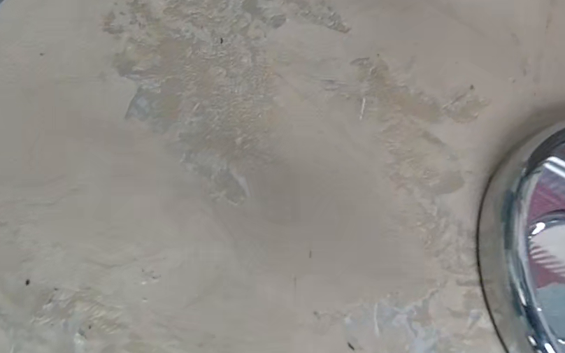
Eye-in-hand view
Now find how far the surface at (x=314, y=221) is from the surface at (x=322, y=191).
Options: 31 millimeters | 68 millimeters | 15 millimeters | 147 millimeters
Answer: 15 millimeters
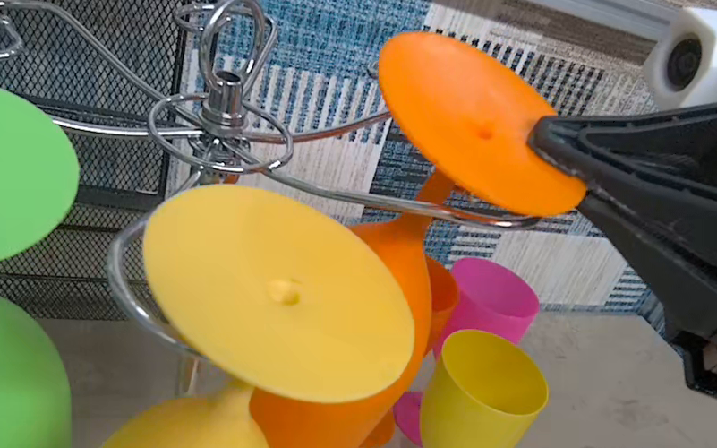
Now find how far the surface at (x=192, y=56) is from the surface at (x=78, y=56).
Options: 43 millimeters | 90 millimeters | 21 millimeters
Answer: 90 millimeters
